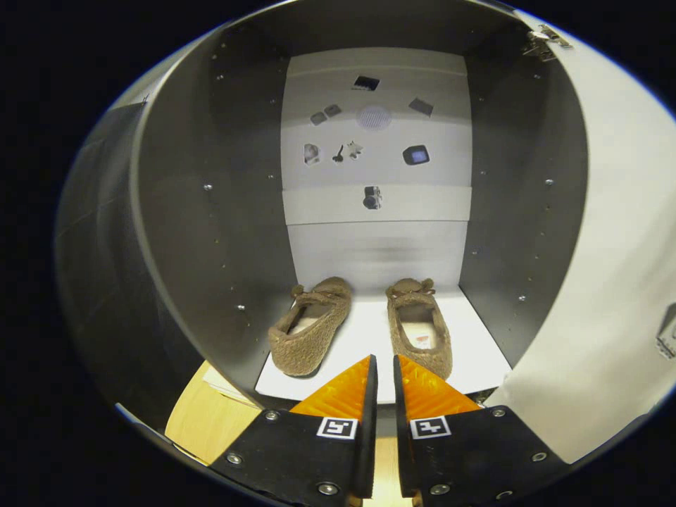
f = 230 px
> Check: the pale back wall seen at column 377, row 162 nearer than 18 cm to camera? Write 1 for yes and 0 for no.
0
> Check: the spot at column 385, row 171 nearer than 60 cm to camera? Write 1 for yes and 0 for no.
1
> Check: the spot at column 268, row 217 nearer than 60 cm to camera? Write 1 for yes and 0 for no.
1
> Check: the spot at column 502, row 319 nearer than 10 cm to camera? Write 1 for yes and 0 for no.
0
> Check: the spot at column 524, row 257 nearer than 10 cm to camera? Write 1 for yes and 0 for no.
0
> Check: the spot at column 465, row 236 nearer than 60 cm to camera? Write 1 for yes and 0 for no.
1
